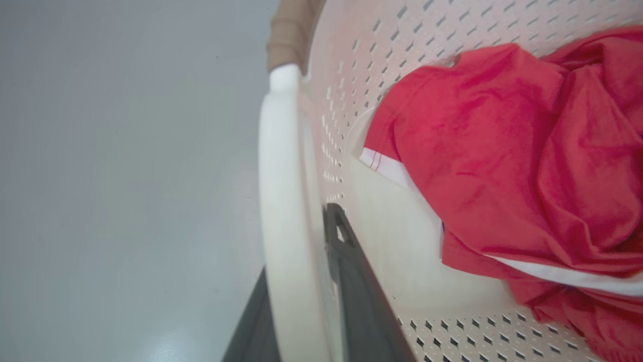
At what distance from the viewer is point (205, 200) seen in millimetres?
371

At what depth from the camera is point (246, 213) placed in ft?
1.189

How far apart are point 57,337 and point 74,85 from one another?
0.423 m

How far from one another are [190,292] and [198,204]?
0.436ft

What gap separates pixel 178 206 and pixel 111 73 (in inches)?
10.29

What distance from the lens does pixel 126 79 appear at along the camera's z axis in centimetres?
40.0

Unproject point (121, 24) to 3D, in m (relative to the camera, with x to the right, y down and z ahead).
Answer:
(-0.340, -0.256, 0.402)

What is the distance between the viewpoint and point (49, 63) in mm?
407

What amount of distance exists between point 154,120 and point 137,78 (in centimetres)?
8.1

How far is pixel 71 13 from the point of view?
1.332 ft

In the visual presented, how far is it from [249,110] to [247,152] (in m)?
0.067

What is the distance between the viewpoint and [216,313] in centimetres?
36.0

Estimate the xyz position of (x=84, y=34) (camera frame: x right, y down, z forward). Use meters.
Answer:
(-0.413, -0.243, 0.405)

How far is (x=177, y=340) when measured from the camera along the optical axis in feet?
1.183

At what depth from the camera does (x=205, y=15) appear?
397mm

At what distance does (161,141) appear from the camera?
39.1cm

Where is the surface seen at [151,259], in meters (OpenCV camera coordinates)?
(-0.260, 0.133, 0.371)

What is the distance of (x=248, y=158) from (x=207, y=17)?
9.71 inches
